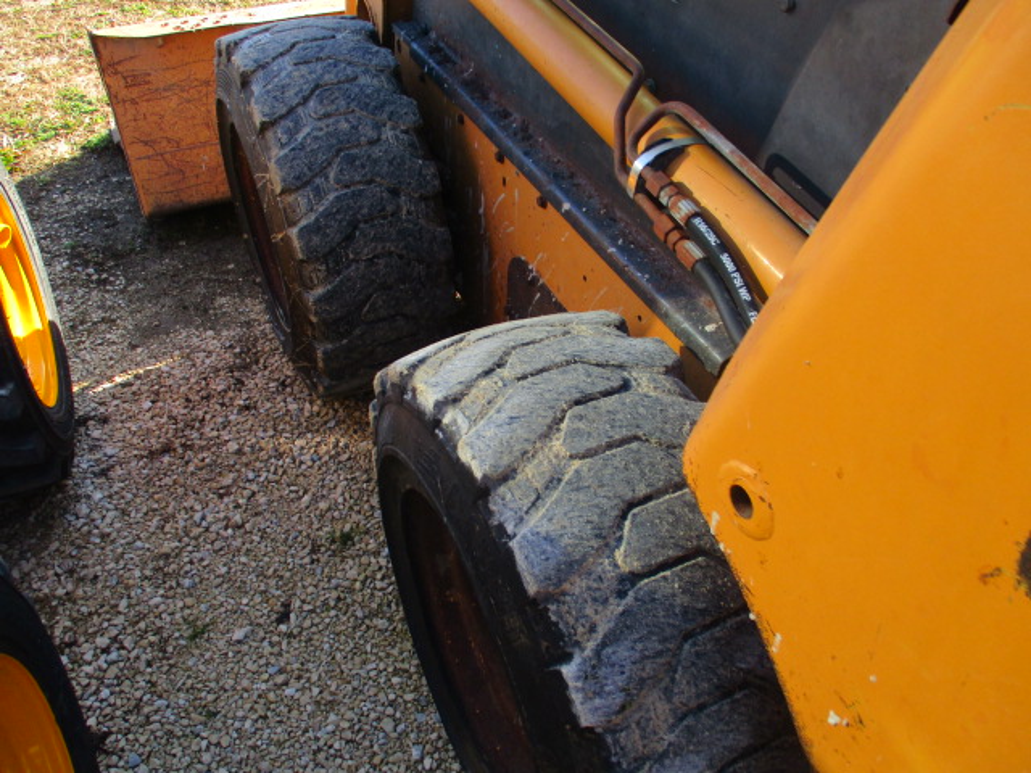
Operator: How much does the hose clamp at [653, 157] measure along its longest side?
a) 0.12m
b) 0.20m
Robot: a
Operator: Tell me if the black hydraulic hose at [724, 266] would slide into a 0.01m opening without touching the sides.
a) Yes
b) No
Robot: b
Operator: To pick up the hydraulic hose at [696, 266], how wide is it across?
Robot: 0.03m
